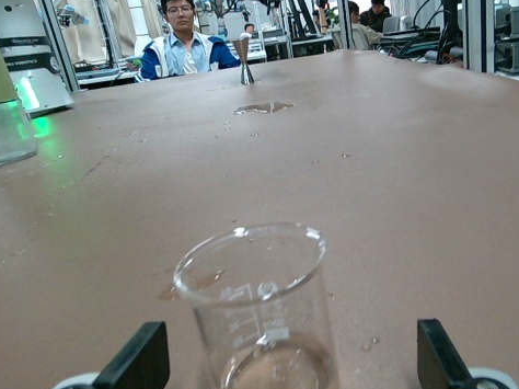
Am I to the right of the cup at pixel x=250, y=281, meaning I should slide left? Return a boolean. true
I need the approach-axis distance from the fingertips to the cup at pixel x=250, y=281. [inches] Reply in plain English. Ignoring sideways offset, the cup at pixel x=250, y=281 is ahead of the fingertips along the approach axis by 2.4in.
